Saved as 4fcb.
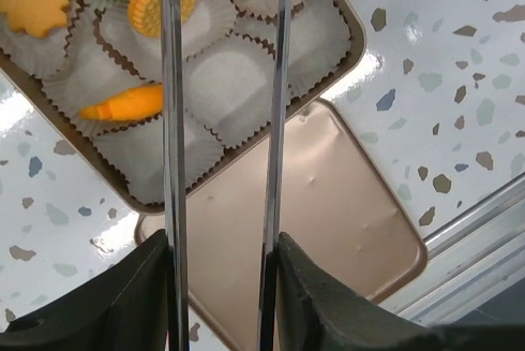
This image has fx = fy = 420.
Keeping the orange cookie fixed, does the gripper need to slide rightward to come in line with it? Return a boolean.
false
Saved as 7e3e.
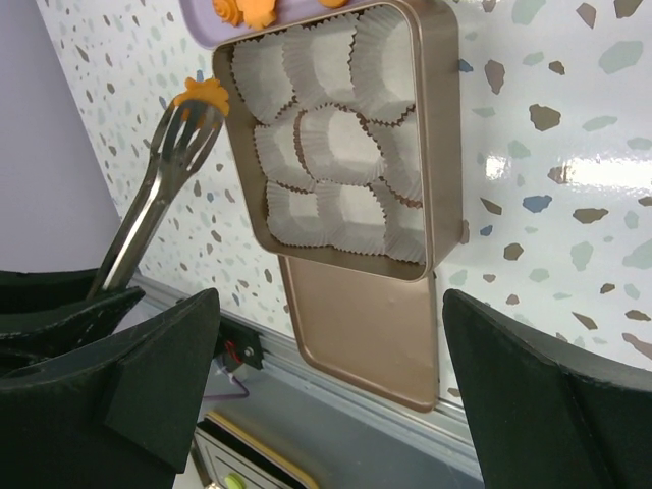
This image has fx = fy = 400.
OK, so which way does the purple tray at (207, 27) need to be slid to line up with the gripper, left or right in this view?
right
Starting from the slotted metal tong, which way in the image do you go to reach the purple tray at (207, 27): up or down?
up
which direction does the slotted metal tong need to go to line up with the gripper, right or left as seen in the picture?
right
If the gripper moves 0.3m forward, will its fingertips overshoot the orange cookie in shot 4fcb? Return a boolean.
true
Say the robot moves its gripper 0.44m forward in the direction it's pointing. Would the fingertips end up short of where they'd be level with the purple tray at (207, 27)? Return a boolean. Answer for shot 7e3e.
false
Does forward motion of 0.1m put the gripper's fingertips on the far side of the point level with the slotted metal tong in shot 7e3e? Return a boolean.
false
